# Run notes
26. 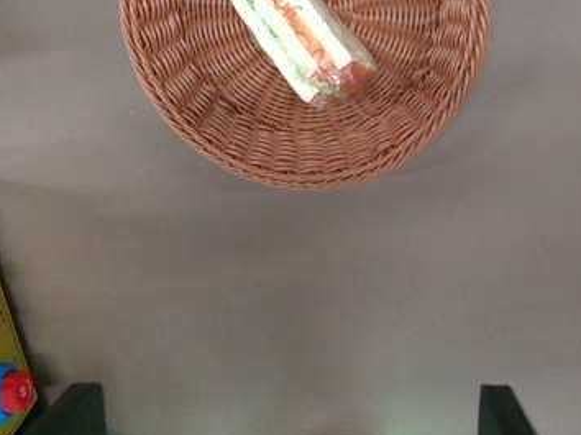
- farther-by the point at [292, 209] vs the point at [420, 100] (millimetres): 89
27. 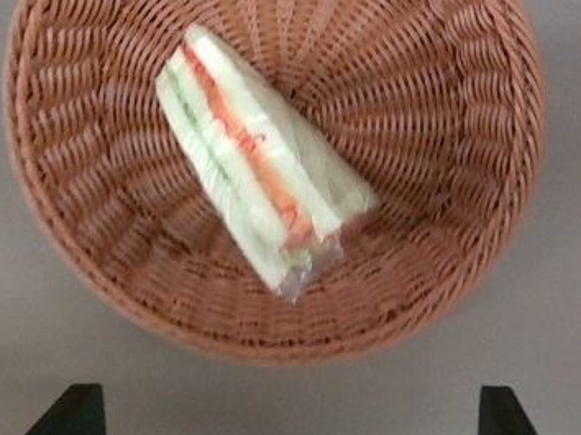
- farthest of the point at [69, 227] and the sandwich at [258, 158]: point at [69, 227]
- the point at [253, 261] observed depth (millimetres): 300
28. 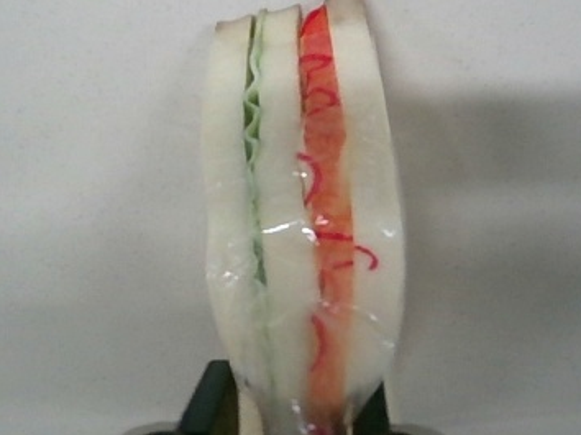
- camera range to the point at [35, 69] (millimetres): 214
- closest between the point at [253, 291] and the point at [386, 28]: point at [253, 291]
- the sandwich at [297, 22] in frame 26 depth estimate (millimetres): 458
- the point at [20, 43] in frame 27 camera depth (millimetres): 339
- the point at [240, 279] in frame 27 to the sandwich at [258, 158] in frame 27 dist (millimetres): 138
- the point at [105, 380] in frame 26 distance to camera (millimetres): 731
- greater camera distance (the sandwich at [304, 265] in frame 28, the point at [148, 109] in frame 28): point at [148, 109] in frame 28
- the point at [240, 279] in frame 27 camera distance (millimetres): 426
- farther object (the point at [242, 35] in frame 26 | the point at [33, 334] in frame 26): point at [33, 334] in frame 26
